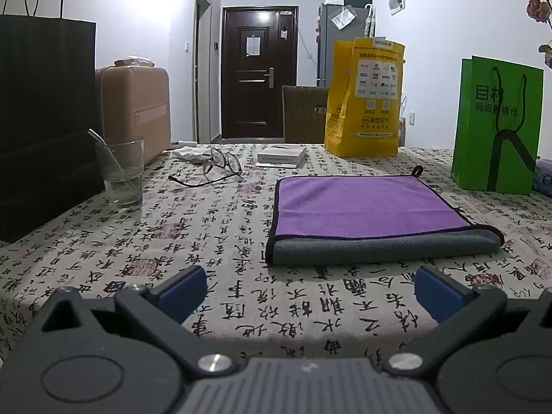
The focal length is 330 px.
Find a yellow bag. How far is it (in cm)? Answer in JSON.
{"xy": [368, 67], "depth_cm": 74.6}
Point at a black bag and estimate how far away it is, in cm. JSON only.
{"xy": [35, 155], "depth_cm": 35.4}
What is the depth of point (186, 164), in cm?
72.2
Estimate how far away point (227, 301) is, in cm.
27.7
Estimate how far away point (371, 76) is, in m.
0.751
